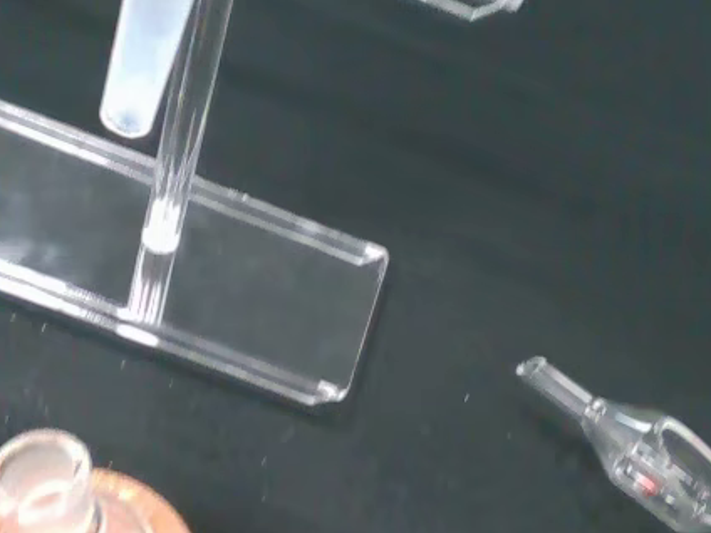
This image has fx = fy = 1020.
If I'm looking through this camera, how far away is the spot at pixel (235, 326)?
0.435 m.

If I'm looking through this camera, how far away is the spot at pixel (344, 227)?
0.502 m.

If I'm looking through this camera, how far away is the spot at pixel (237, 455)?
0.391 m.

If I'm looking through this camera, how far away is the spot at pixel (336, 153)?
0.542 m.

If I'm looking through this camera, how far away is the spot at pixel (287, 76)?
0.577 m.

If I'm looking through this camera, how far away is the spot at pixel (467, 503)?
0.408 m.

